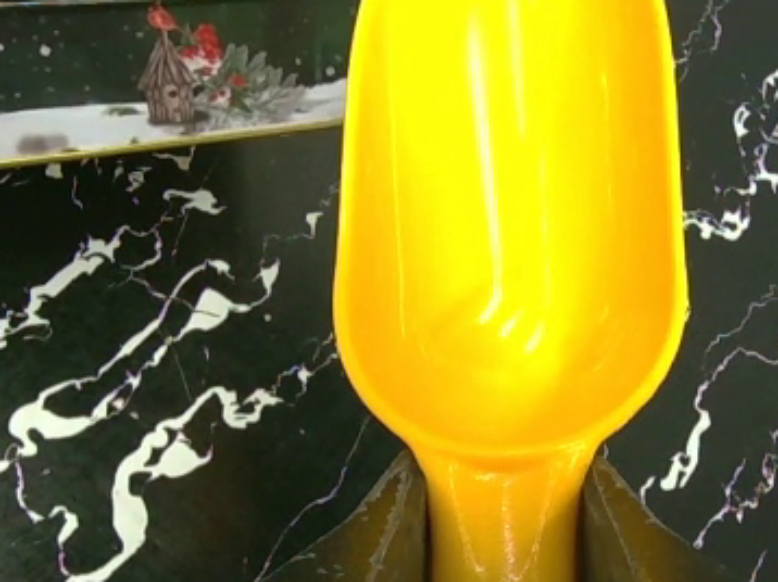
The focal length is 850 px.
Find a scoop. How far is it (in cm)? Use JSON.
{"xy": [509, 289], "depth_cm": 15.7}
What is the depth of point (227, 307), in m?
0.349
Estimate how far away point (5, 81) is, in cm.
21.4
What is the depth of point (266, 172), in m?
0.373
